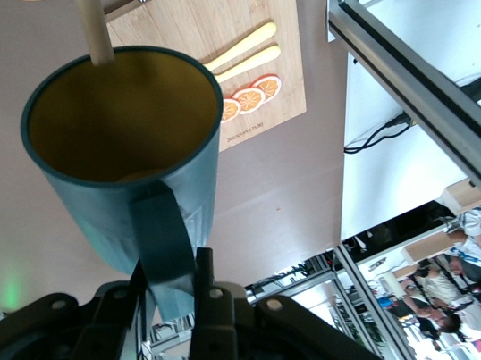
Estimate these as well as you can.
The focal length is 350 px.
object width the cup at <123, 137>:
71 millimetres
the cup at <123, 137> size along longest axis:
109 millimetres
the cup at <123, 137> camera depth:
198 millimetres
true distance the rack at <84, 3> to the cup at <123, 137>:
85 millimetres
